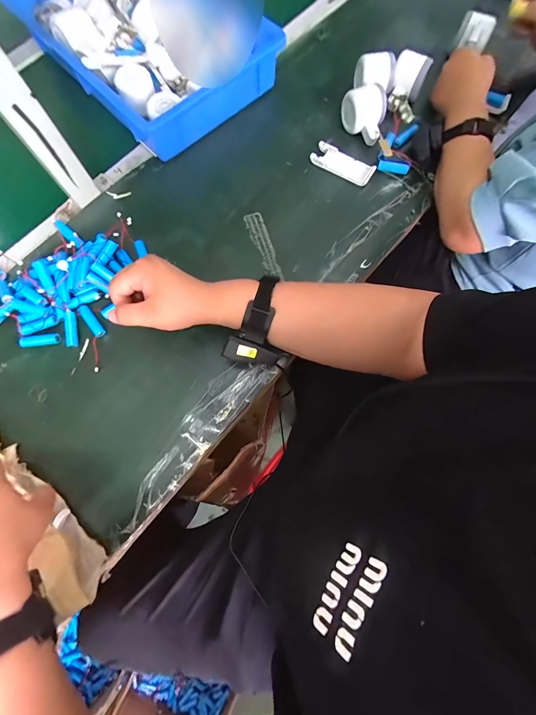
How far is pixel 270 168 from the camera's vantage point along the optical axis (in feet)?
1.703

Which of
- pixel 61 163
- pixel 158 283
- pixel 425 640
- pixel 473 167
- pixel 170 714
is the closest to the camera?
pixel 425 640

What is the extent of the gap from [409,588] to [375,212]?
19.75 inches

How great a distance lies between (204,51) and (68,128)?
344 millimetres

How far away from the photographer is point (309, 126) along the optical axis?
51.3cm

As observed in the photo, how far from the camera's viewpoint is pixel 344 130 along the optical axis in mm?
528

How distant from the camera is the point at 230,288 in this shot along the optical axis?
1.234 feet

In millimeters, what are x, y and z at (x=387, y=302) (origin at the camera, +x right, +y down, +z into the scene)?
(147, -68, 373)

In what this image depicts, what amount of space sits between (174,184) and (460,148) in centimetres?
45.4

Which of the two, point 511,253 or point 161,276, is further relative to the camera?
point 511,253

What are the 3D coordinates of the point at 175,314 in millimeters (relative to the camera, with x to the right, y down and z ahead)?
(-109, -50, 357)

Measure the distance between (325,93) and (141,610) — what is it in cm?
95.2

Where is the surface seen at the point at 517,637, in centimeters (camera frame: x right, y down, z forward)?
(12.3, 13.8, 14.9)

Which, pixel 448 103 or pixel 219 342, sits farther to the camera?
pixel 448 103

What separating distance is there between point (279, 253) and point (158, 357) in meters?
0.270

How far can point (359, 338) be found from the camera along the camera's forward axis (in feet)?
1.250

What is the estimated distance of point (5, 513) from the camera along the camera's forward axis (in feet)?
0.894

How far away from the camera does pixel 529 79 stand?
1.929 feet

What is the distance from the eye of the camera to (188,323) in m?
0.365

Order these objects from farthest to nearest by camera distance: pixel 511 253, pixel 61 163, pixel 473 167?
1. pixel 511 253
2. pixel 473 167
3. pixel 61 163

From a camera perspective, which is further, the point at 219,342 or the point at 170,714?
the point at 170,714

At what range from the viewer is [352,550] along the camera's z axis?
25.0 cm

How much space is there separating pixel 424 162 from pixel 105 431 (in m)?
0.636
